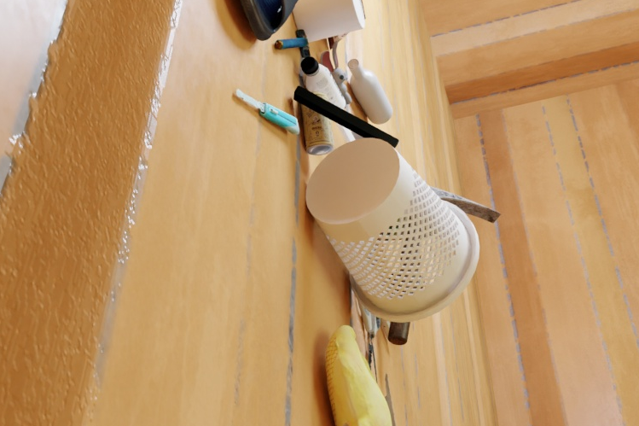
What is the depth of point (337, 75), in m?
1.255
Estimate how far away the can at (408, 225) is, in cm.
142.1
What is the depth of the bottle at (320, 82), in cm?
112.4
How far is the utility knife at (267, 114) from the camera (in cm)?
89.9
